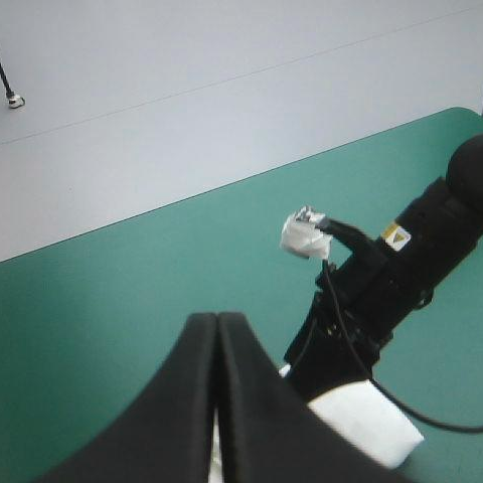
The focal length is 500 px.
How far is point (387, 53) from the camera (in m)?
2.847
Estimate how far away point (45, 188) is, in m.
2.229
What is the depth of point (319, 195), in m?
0.829
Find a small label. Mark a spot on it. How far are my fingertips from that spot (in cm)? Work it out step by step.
Where the fingertips would meet: at (222, 347), depth ≈ 12.0 cm
Small label: at (396, 236), depth ≈ 42.9 cm
Forward = object depth - fingertip depth = 42.9 - 12.0 = 30.9 cm
Right of the fingertips ≈ 15.4 cm
Down from the fingertips ≈ -1.4 cm
Straight-line distance = √(forward² + right² + down²) = √(30.9² + 15.4² + (-1.4)²) = 34.6 cm
